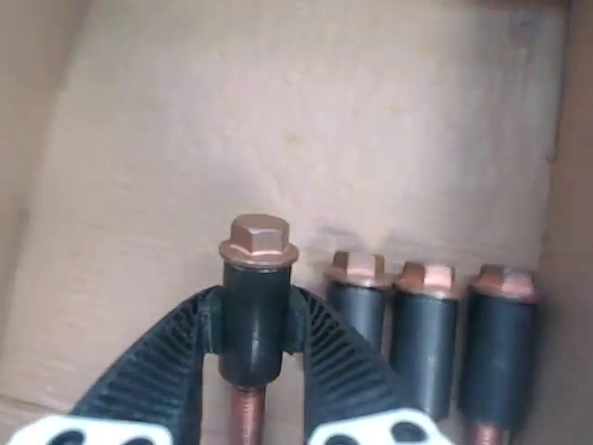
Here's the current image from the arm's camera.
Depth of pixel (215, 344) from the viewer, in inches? The camera is 4.6 inches from pixel (215, 344).
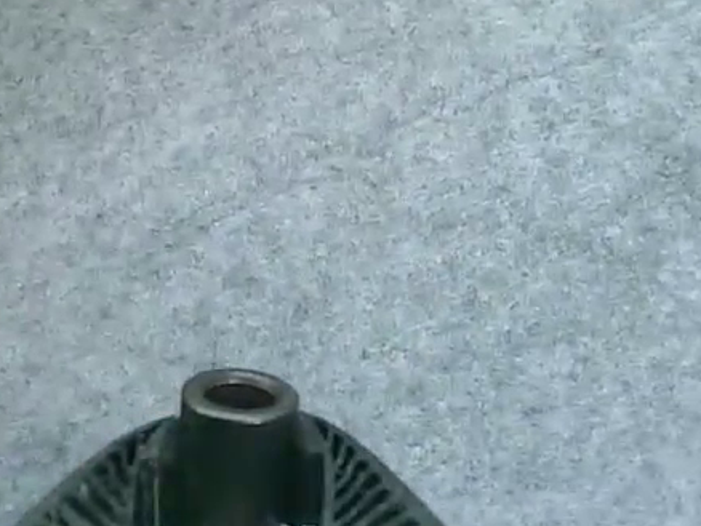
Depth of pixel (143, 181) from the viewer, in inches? The camera is 9.4 inches from pixel (143, 181).
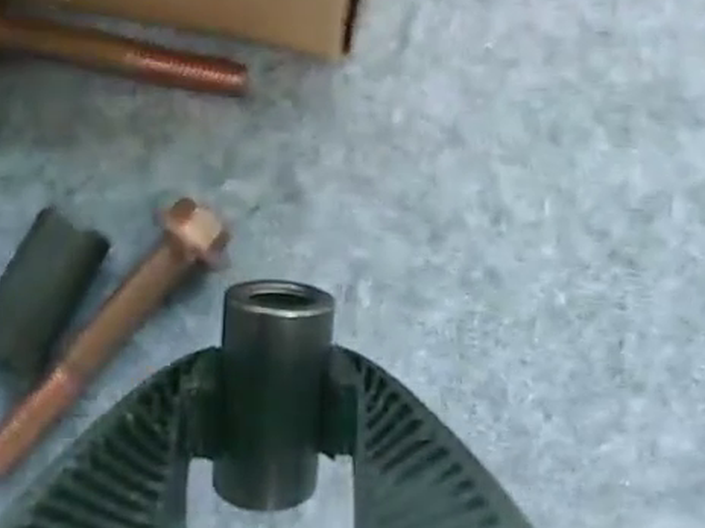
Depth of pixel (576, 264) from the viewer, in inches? The camera is 6.9 inches from pixel (576, 264).
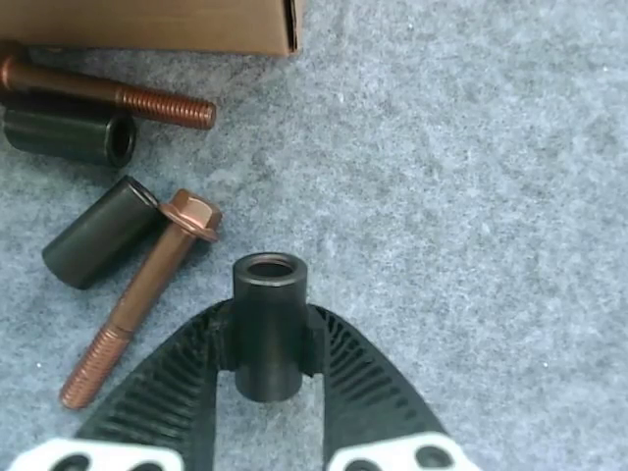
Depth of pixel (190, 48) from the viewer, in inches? The camera is 5.8 inches from pixel (190, 48).
